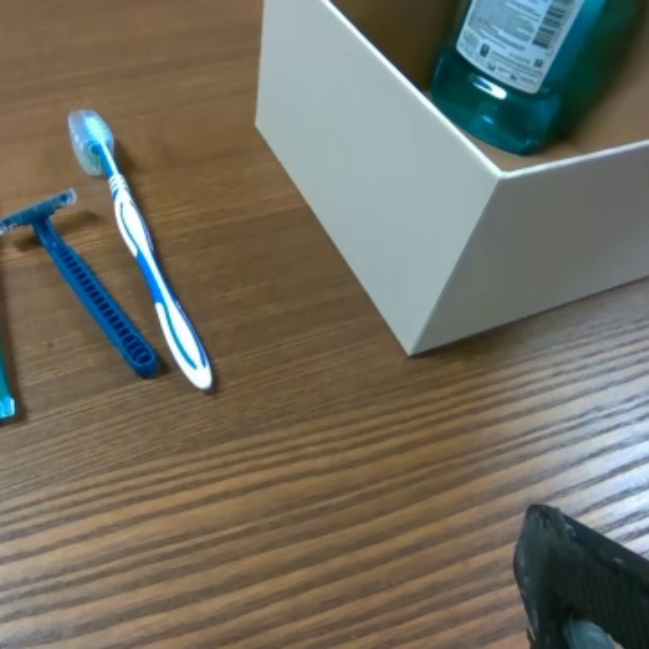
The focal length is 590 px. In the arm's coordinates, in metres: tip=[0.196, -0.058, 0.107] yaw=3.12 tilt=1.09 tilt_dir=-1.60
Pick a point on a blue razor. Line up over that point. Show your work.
Blue razor: at (123, 334)
Going straight down, the gripper lands at: (224, 644)
Error right in the image ~ -0.048 m
Error up in the image ~ 0.119 m
Image right, in the arm's axes = (cos(yaw), sin(yaw)) = (cos(3.12), sin(3.12)) = (-1.000, 0.022)
Image up, in the arm's axes = (-sin(yaw), cos(yaw)) = (-0.022, -1.000)
Move = error right * image right + error up * image up = -0.048 * (-1.000, 0.022) + 0.119 * (-0.022, -1.000) = (0.045, -0.120) m
Goal = tip + move = (0.196, -0.058) + (0.045, -0.120) = (0.241, -0.178) m
Distance to move = sqrt(0.045**2 + (-0.120)**2) = 0.128 m
Already lined up (within 0.02 m)? 0.128 >= 0.02, so no
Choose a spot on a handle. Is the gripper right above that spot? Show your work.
Handle: at (184, 343)
Going straight down, the gripper lands at: (224, 644)
Error right in the image ~ -0.020 m
Error up in the image ~ 0.114 m
Image right, in the arm's axes = (cos(yaw), sin(yaw)) = (cos(3.12), sin(3.12)) = (-1.000, 0.022)
Image up, in the arm's axes = (-sin(yaw), cos(yaw)) = (-0.022, -1.000)
Move = error right * image right + error up * image up = -0.020 * (-1.000, 0.022) + 0.114 * (-0.022, -1.000) = (0.017, -0.114) m
Goal = tip + move = (0.196, -0.058) + (0.017, -0.114) = (0.213, -0.172) m
Distance to move = sqrt(0.017**2 + (-0.114)**2) = 0.115 m
Lined up (within 0.02 m)? 0.115 >= 0.02, so no
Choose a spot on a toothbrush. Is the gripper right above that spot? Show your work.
Toothbrush: at (91, 136)
Going straight down, the gripper lands at: (224, 644)
Error right in the image ~ -0.078 m
Error up in the image ~ 0.238 m
Image right, in the arm's axes = (cos(yaw), sin(yaw)) = (cos(3.12), sin(3.12)) = (-1.000, 0.022)
Image up, in the arm's axes = (-sin(yaw), cos(yaw)) = (-0.022, -1.000)
Move = error right * image right + error up * image up = -0.078 * (-1.000, 0.022) + 0.238 * (-0.022, -1.000) = (0.073, -0.240) m
Goal = tip + move = (0.196, -0.058) + (0.073, -0.240) = (0.269, -0.298) m
Distance to move = sqrt(0.073**2 + (-0.240)**2) = 0.251 m
Lined up (within 0.02 m)? 0.251 >= 0.02, so no
